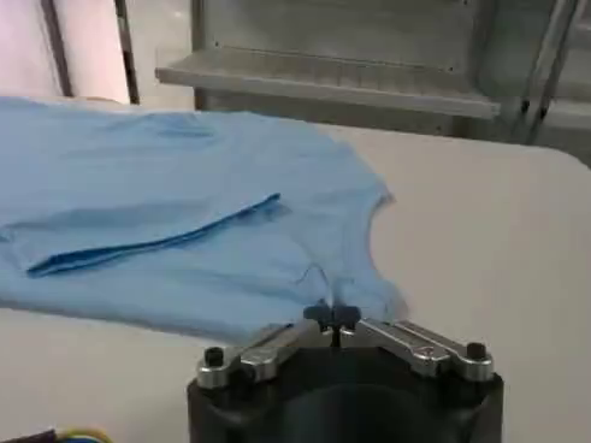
[request] Compute the depth difference, point x=68, y=81 minus point x=541, y=406.
(1) 4989 millimetres
(2) 920 millimetres
(3) 2840 millimetres
(4) 1617 millimetres
[reply] 4
[request] Judging from the image, how far is point x=217, y=45 from point x=584, y=185?
(1) 1274 millimetres
(2) 2567 millimetres
[reply] 1
[request] Compute the depth of point x=519, y=27 in camera coordinates.
(1) 1016 millimetres
(2) 2085 millimetres
[reply] 1
[request] camera to point x=584, y=185 distance pls
(1) 417 millimetres
(2) 154 millimetres
(3) 254 millimetres
[reply] 1
[request] I want to know how far point x=217, y=45 is from the camera.
(1) 1397 millimetres
(2) 2049 millimetres
[reply] 1
[request] Looking at this photo, what's the depth of point x=75, y=120?
(1) 497 millimetres
(2) 313 millimetres
[reply] 1
